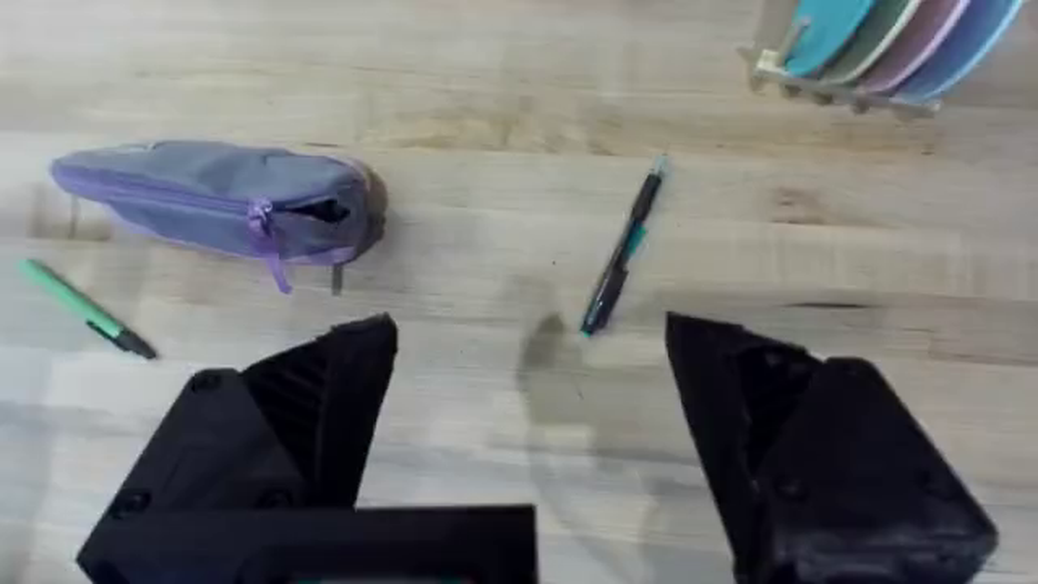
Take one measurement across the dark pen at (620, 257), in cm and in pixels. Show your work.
True span ≈ 14.3 cm
Edge pixels: (589, 335), (662, 159)
Span in pixels = √((662 - 589)² + (335 - 159)²) = 191 px
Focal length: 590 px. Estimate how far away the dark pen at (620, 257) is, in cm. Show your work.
Depth = focal length · true span / span in pixels = 590 · 14.3 / 191 = 44.2 cm
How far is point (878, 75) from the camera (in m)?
0.37
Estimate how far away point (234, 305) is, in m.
0.48
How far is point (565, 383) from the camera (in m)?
0.44
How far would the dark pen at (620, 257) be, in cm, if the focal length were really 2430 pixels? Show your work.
Depth = focal length · true span / span in pixels = 2430 · 14.3 / 191 = 181.9 cm
